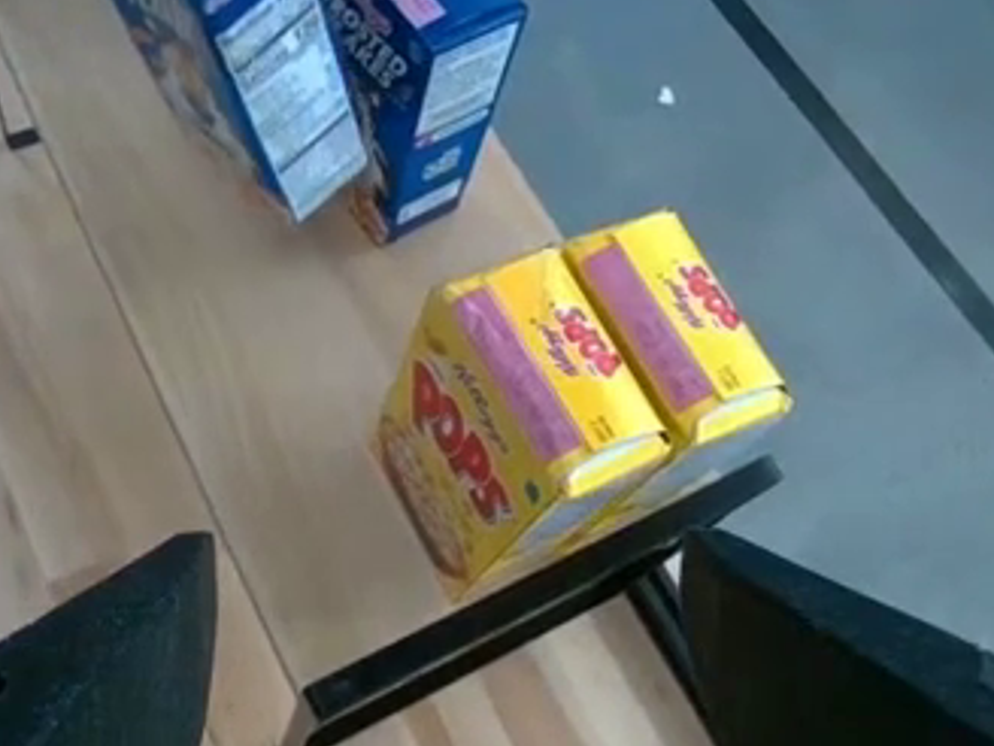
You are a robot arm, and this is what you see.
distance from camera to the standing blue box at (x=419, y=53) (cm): 33.5
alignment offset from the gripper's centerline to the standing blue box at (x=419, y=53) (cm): 0.6 to the right and 4.9 up
